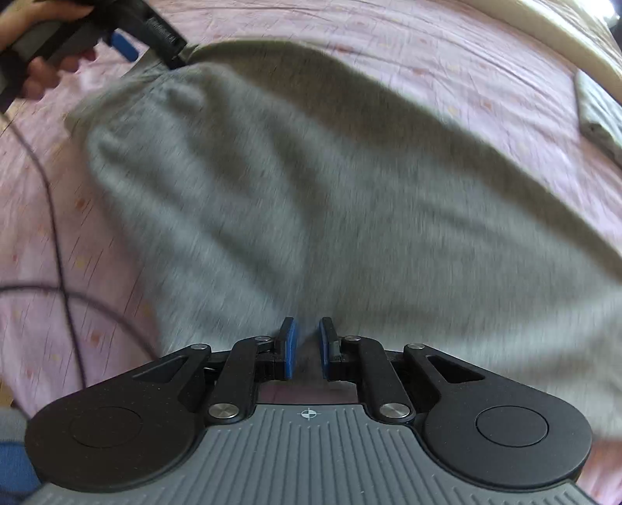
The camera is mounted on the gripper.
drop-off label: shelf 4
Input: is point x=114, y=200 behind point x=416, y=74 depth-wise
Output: no
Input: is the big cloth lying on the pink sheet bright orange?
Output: No, it's grey.
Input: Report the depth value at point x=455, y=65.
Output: approximately 24.4 centimeters
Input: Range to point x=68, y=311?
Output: approximately 15.1 centimeters
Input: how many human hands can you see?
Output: There is one hand in view.
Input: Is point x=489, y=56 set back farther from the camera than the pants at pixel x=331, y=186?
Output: yes
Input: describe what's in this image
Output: A grey piece of fabric lies on a pink patterned sheet, with a black gripper with blue tips in the foreground and a hand holding another black device at the top left.
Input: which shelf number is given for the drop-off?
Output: Shelf 4
